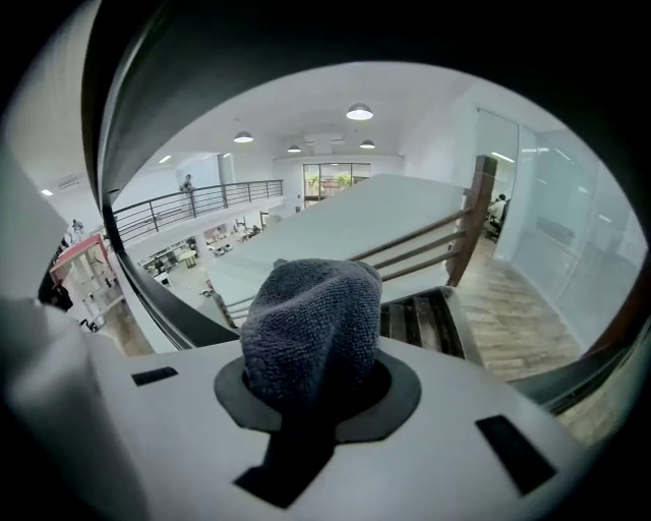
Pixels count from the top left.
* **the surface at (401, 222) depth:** 132.1 centimeters
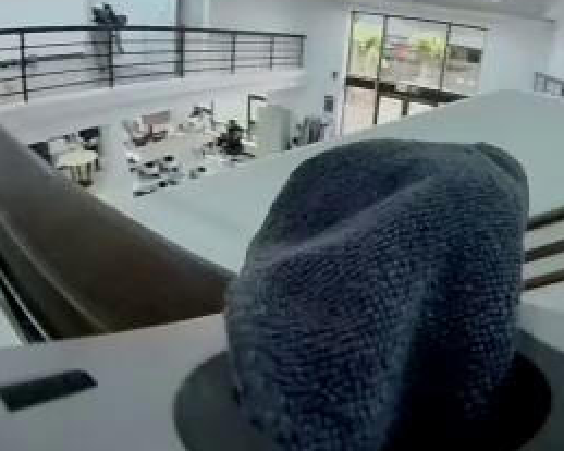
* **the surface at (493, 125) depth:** 118.7 centimeters
